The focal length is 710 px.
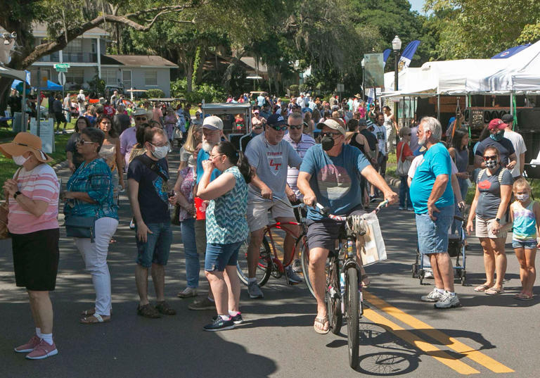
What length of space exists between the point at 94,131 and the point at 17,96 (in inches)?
1283

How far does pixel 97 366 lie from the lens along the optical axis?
17.7 feet

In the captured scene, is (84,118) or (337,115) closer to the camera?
(84,118)

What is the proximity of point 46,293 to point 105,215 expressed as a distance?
3.49ft

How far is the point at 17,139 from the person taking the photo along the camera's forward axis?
222 inches

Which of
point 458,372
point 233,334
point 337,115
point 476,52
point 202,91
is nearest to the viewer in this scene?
point 458,372

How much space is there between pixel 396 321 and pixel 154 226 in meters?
2.44

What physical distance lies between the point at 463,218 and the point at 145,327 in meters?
4.02

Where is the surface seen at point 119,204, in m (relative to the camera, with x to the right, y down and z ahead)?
(-3.02, 0.31, 14.34)

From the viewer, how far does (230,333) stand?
628cm

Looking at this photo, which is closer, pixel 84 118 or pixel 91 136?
pixel 91 136

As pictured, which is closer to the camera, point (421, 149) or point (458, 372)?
point (458, 372)

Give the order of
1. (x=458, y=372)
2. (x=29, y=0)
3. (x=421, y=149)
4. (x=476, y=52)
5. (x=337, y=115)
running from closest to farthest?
(x=458, y=372) → (x=421, y=149) → (x=337, y=115) → (x=29, y=0) → (x=476, y=52)

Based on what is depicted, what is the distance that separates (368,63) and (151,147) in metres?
27.7

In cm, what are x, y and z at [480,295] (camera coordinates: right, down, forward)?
(227, 115, 769)

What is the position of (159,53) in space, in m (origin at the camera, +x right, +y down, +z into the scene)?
(-11.83, -14.49, 76.12)

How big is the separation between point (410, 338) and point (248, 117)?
15836mm

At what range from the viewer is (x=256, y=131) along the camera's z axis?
17375mm

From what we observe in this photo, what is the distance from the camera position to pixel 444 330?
6.39 m

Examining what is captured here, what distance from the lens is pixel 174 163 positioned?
22.7m

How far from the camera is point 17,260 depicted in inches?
224

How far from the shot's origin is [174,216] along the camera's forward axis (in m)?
7.35

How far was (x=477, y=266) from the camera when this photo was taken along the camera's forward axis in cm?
925
